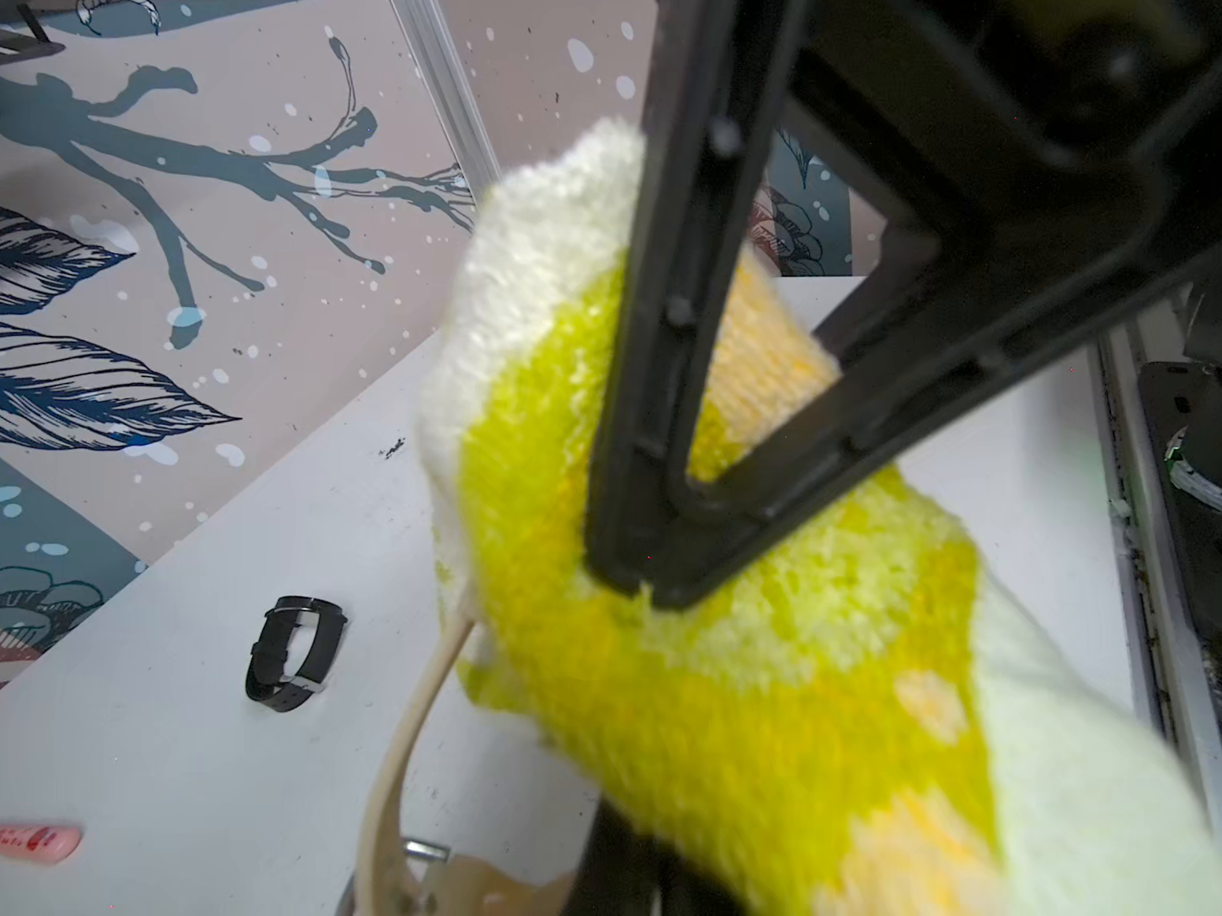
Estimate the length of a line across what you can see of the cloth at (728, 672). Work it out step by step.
Actual span ≈ 5.3 cm
Edge pixels: (600, 783), (929, 500)
Span in the image = √((929 − 600)² + (783 − 500)²) = 434 px
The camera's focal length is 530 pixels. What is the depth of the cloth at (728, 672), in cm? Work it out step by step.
Distance from the camera = focal length × actual span / span in the image = 530 × 5.3 / 434 = 6.5 cm
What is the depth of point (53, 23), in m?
0.427
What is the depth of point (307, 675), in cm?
33.0
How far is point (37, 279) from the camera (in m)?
0.434
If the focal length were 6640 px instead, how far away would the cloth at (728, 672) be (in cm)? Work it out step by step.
Distance from the camera = focal length × actual span / span in the image = 6640 × 5.3 / 434 = 81.1 cm
